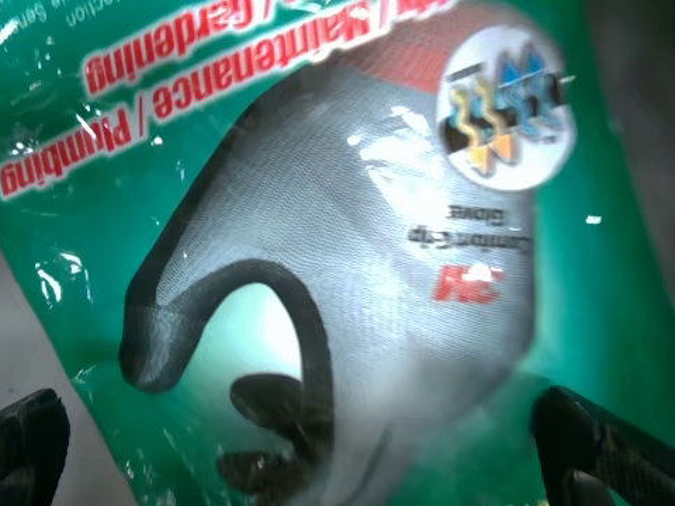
> Along the gripper's pointing direction, would the green packet lie beyond a 5 cm advance?
(A) Yes (B) No
(B)
> Per the end effector's camera, does it need to go up or down to point at the green packet?
(A) up (B) down
(A)
